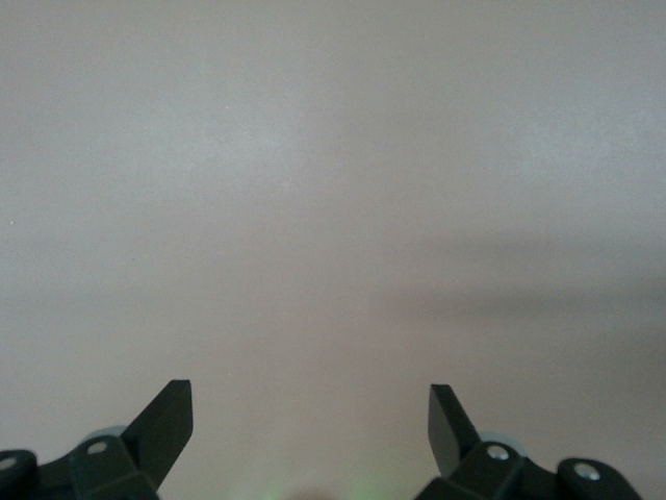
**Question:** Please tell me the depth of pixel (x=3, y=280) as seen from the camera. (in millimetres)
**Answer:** The depth is 631 millimetres.

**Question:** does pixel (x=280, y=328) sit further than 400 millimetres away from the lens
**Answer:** yes

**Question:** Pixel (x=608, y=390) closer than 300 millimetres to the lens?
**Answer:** no

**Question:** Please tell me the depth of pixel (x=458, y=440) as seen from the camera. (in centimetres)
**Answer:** About 11.6 centimetres from the camera.

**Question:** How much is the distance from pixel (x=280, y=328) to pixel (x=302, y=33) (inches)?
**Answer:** Roughly 16.7 inches.

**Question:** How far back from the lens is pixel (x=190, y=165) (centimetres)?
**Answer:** Depth: 58.7 centimetres.

